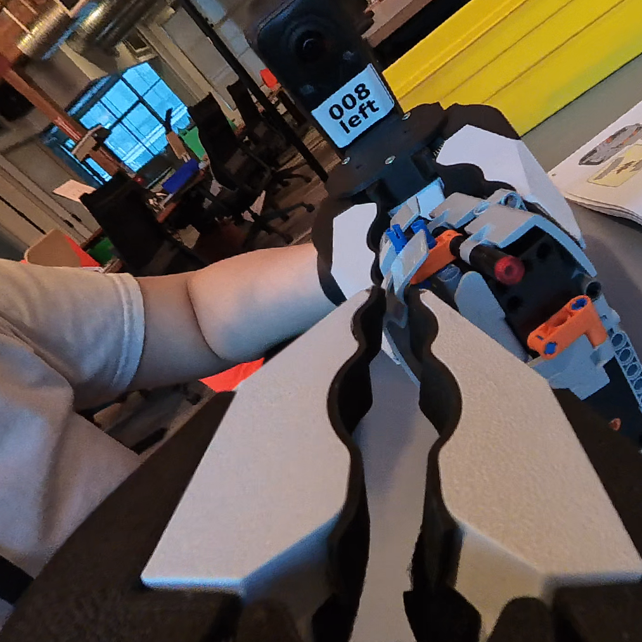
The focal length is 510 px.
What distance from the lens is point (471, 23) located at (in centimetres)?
59.7

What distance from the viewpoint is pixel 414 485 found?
0.259m

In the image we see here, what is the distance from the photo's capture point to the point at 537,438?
0.260ft

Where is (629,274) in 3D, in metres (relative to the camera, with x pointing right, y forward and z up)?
(0.168, 0.253, 0.025)

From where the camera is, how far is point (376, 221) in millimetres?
224

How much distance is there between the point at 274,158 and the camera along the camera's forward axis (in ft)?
15.353

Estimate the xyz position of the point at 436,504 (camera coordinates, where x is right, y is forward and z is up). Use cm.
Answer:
(1.7, 7.1, -2.6)

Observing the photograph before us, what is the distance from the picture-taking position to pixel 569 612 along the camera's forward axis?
56 millimetres

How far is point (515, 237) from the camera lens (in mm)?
143

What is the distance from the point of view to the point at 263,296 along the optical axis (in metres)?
0.447

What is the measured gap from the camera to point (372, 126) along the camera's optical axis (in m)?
0.285
